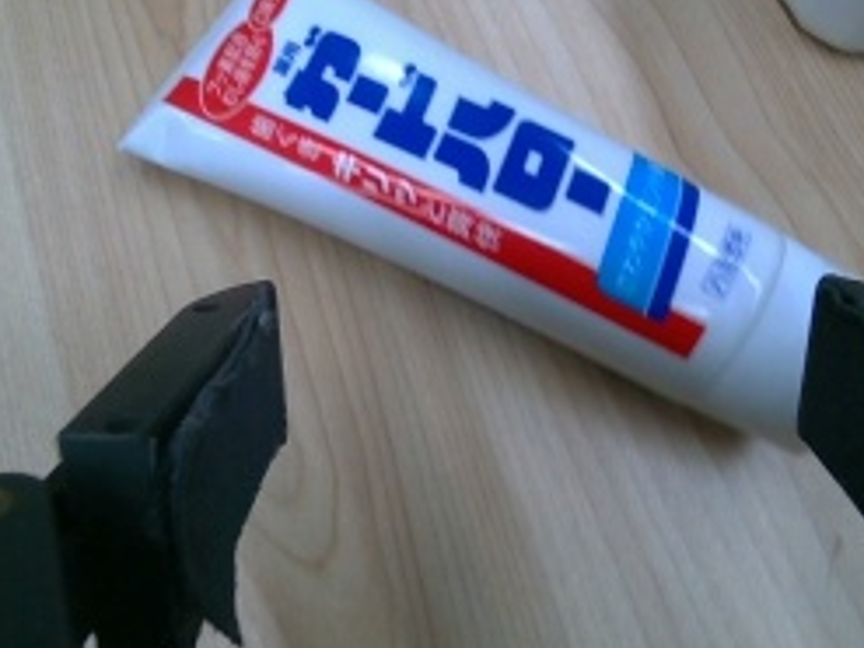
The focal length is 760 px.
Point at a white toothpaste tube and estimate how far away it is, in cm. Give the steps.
Location: (323, 110)
Edge pixels: (460, 291), (544, 106)
Apparent size = √((544 - 460)² + (291 - 106)²) = 203 px
True size ≈ 4.0 cm
Depth = focal length × true size / apparent size = 760 × 4.0 / 203 = 15.0 cm
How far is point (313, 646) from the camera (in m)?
0.144
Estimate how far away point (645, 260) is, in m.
0.139
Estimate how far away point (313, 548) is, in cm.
14.9
